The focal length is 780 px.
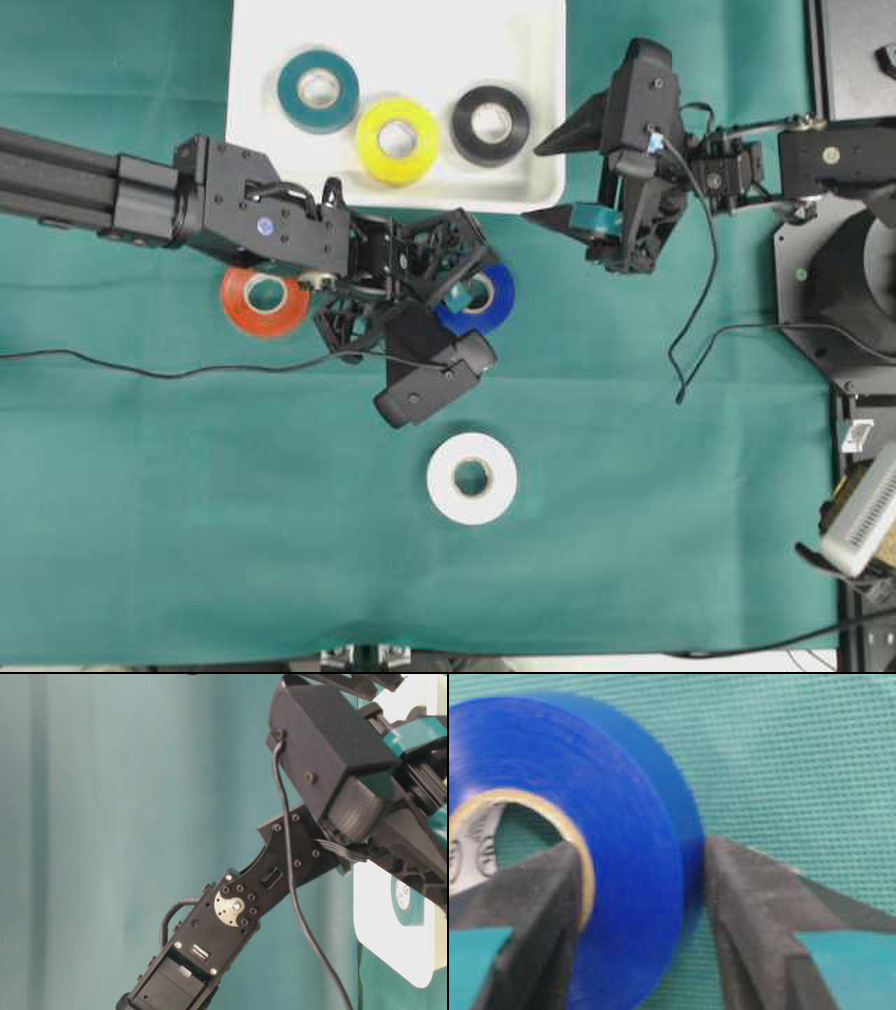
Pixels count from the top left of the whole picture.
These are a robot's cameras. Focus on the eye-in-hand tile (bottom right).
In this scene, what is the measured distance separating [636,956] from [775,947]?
46 millimetres

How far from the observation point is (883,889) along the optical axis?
14.3cm

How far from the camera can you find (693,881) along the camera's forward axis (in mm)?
131

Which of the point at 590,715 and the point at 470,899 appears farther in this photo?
the point at 590,715

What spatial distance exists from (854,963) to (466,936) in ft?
0.141

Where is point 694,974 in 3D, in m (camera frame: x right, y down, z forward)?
(0.004, 0.027, 0.160)

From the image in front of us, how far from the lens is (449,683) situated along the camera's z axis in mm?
161

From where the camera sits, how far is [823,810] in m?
0.143

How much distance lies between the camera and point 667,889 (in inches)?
4.99

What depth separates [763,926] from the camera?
9.7cm

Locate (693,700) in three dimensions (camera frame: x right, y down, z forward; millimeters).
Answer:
(4, -26, 145)

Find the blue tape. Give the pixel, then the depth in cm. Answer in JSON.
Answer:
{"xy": [619, 812], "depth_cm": 12.5}

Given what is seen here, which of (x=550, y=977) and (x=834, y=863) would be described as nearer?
(x=550, y=977)

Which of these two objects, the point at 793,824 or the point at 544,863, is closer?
the point at 544,863

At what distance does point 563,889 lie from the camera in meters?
0.116

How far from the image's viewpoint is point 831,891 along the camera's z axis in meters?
0.108

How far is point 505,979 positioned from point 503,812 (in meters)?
0.075

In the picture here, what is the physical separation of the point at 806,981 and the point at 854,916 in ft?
0.062
